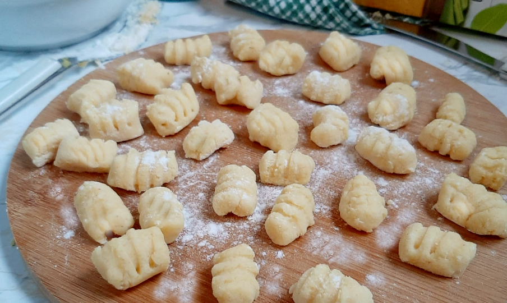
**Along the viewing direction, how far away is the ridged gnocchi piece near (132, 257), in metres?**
0.268 metres

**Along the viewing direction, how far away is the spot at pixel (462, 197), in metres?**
0.300 metres

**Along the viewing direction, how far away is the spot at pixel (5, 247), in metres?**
0.303 metres

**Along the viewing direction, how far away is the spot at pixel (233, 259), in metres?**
0.273 metres

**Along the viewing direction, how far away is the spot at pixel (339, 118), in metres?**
0.344 metres

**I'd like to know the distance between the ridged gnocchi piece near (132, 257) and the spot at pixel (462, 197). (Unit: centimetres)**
14.8 centimetres

